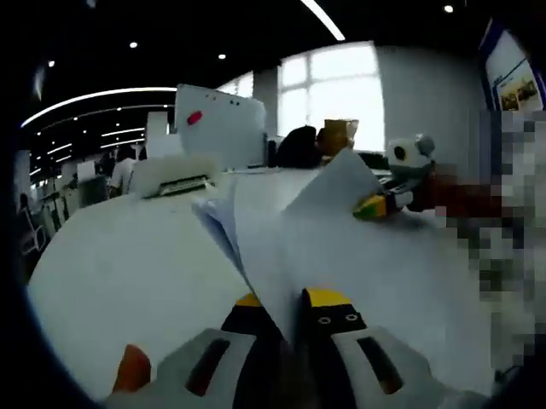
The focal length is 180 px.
Q1. What's the distance from my viewpoint to the spot at column 324, row 80?
A: 2245 millimetres B: 3828 millimetres C: 6526 millimetres D: 11127 millimetres
A1. A

Q2. Distance of the spot at column 217, row 267 from the lens?
A: 28 millimetres B: 184 millimetres C: 98 millimetres D: 53 millimetres
A2. B

Q3. Work out whether the spot at column 364, row 181 or the spot at column 349, row 82 is the more distant one.
A: the spot at column 364, row 181 B: the spot at column 349, row 82
A3. B

Q4. What is the Euclidean distance between the spot at column 364, row 181 and the spot at column 275, row 169?
A: 728 millimetres B: 1131 millimetres C: 469 millimetres D: 302 millimetres
A4. B

